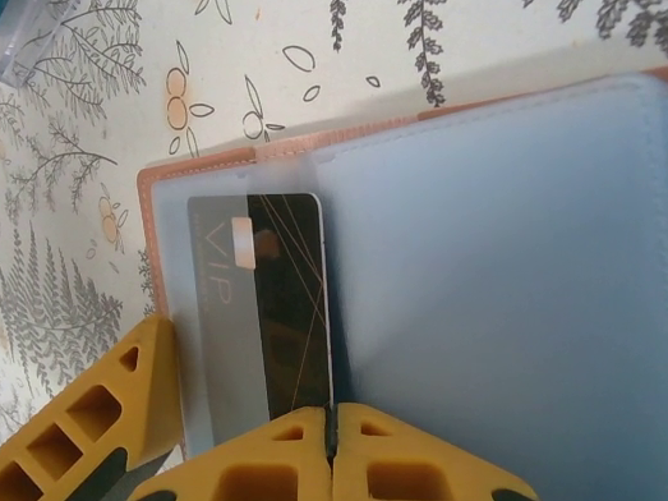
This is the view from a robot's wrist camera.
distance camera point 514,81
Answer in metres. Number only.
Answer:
0.08
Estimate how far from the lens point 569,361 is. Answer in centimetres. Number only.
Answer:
7
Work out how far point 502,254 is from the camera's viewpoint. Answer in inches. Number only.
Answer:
3
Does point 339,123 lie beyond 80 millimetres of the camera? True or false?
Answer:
true
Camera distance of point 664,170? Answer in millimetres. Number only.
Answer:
63
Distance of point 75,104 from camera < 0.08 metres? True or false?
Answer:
false
